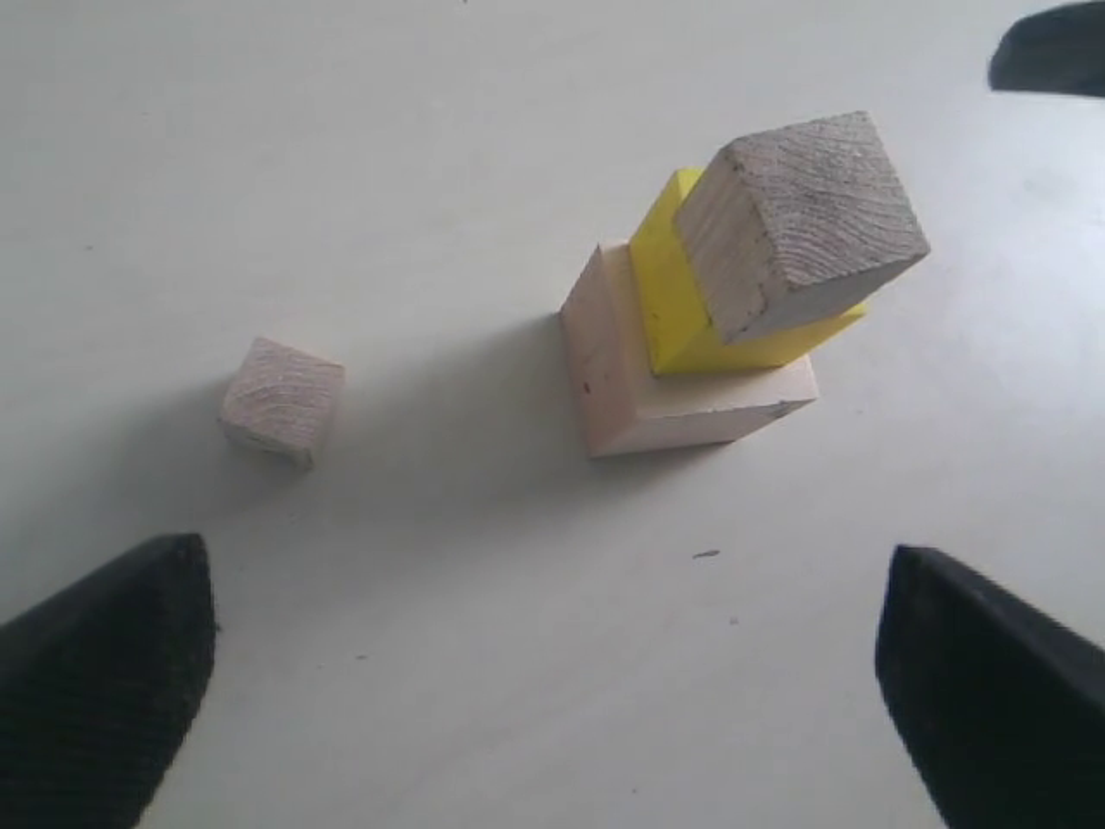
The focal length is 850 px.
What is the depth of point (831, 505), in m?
0.427
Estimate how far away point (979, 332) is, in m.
0.477
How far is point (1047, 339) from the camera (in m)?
0.485
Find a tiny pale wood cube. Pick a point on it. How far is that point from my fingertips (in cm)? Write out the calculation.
Where the fingertips would meet: at (560, 602), depth: about 12.0 cm
Tiny pale wood cube: at (282, 396), depth: about 34.7 cm
Ahead = object depth - fingertip depth = 34.7 - 12.0 = 22.7 cm
Right of the fingertips: about -11.0 cm
Down from the fingertips: about -2.4 cm
Straight-line distance = sqrt(ahead^2 + right^2 + down^2) = sqrt(22.7^2 + (-11.0)^2 + (-2.4)^2) = 25.3 cm
